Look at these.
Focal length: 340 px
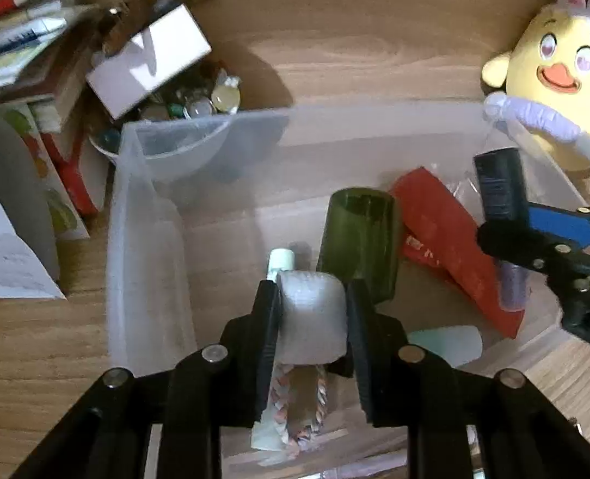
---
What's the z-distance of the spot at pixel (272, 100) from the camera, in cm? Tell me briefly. Depth: 28.2 cm.
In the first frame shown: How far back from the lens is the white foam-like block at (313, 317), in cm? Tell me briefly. Estimated at 11.1 cm.
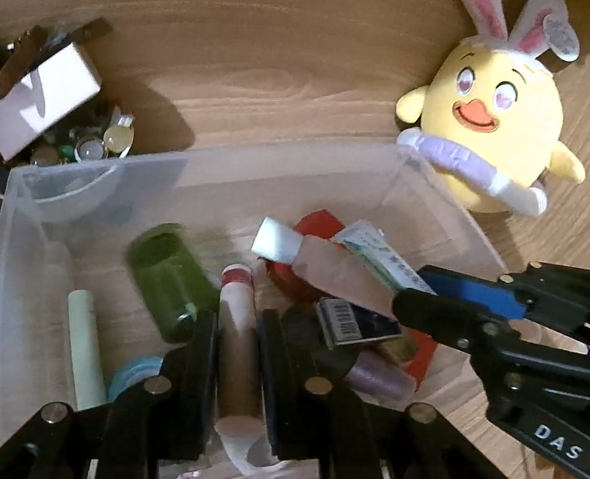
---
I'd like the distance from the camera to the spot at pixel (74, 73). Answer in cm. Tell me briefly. The depth is 13.7 cm.
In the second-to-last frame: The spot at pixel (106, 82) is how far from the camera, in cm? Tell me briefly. Looks like 15.5 cm.
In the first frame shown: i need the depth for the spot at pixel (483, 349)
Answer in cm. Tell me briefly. I'd say 17.4 cm.
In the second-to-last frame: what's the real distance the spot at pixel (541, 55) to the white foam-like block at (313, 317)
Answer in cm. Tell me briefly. Looks like 32.3 cm.
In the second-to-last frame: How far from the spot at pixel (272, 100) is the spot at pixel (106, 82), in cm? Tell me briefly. It's about 16.0 cm.
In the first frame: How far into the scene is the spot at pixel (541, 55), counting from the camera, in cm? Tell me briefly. Roughly 22.0 cm.
